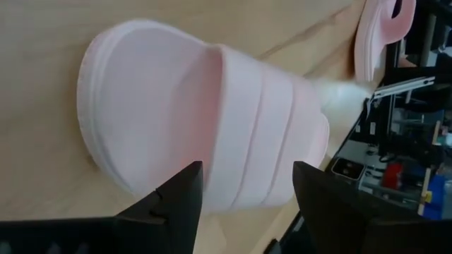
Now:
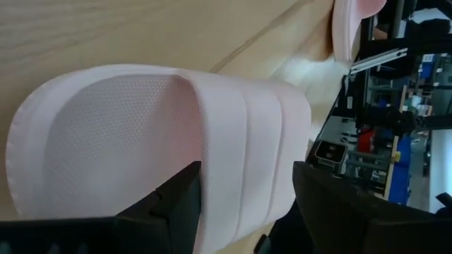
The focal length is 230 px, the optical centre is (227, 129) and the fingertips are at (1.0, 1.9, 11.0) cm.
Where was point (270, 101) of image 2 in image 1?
[285, 90]
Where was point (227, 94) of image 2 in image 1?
[251, 77]
